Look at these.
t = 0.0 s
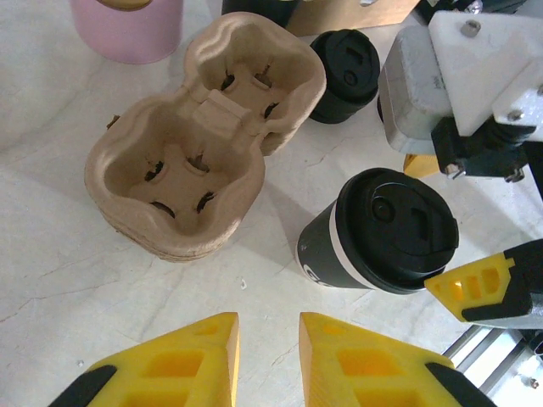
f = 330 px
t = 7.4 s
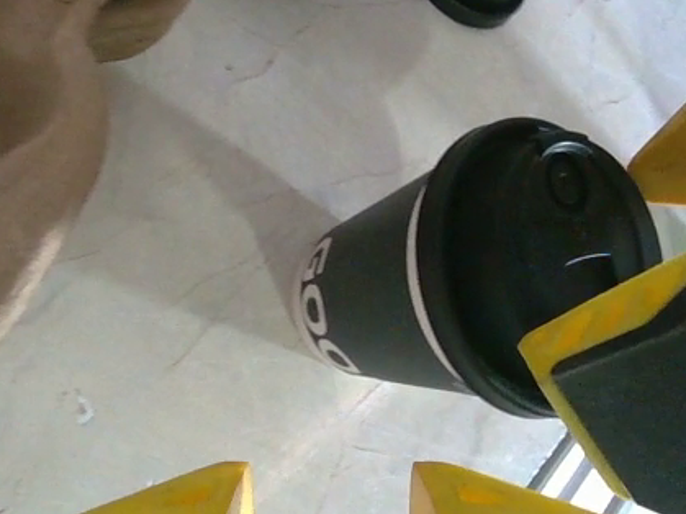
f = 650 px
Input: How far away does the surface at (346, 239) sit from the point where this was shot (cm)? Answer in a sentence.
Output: The image puts the surface at (346, 239) at a depth of 22.9 centimetres.
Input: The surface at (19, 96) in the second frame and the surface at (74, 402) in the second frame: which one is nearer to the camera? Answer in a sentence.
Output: The nearer to the camera, of the surface at (19, 96) in the second frame and the surface at (74, 402) in the second frame, is the surface at (19, 96) in the second frame.
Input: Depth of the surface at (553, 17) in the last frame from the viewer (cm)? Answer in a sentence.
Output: The camera depth at the surface at (553, 17) in the last frame is 39.3 centimetres.
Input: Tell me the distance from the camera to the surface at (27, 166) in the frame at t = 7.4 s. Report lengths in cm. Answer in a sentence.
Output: From the look of it, the surface at (27, 166) in the frame at t = 7.4 s is 14.0 centimetres from the camera.
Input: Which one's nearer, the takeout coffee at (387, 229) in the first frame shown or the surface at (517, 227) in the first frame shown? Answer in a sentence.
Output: Measured from the camera, the closer of the takeout coffee at (387, 229) in the first frame shown and the surface at (517, 227) in the first frame shown is the takeout coffee at (387, 229) in the first frame shown.
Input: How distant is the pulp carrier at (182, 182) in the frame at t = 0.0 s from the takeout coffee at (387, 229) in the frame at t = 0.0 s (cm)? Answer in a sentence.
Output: The 3D distance between the takeout coffee at (387, 229) in the frame at t = 0.0 s and the pulp carrier at (182, 182) in the frame at t = 0.0 s comes to 15.8 centimetres.
